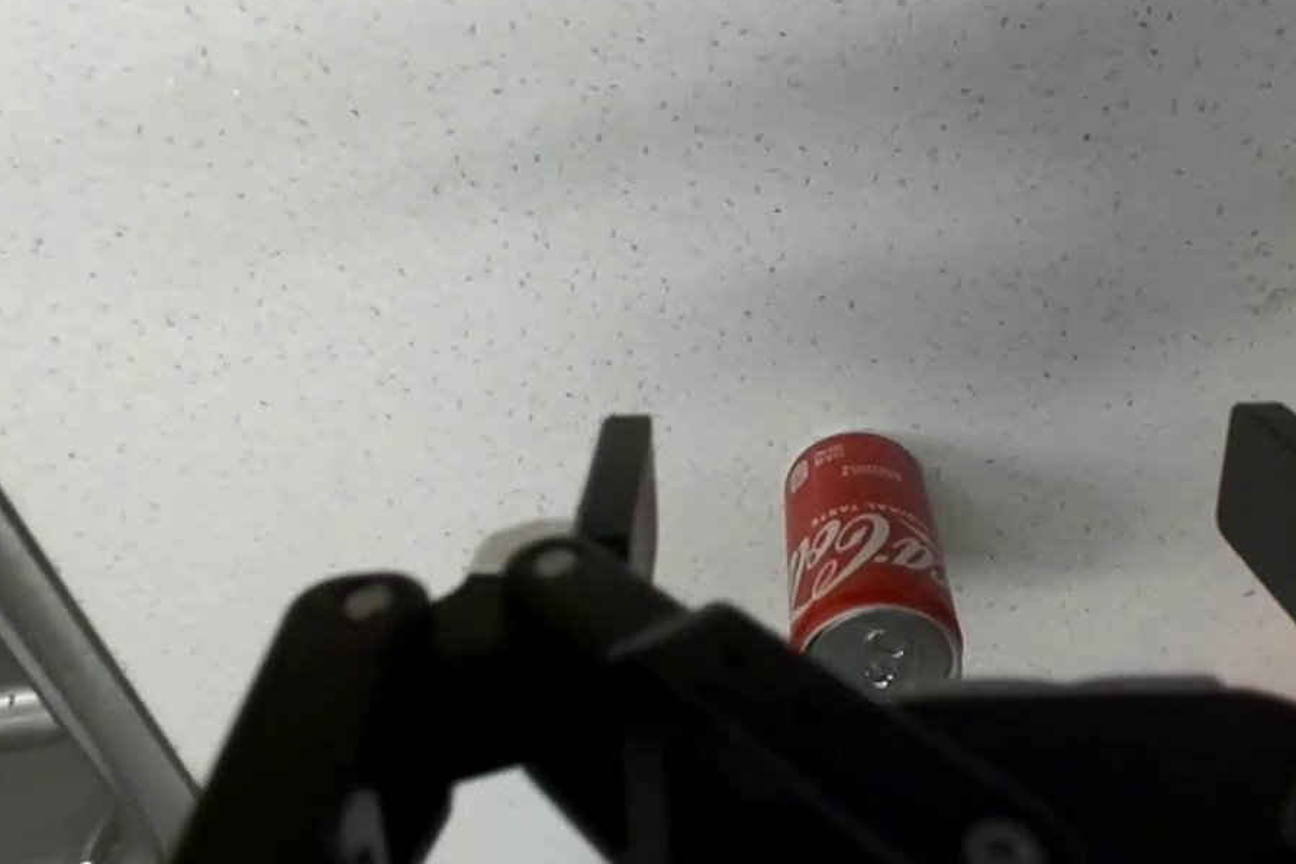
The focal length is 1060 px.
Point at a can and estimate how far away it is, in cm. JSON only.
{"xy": [867, 531], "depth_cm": 36.2}
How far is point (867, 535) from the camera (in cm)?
36.0
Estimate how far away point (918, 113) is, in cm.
36.5
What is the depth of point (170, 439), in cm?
43.1
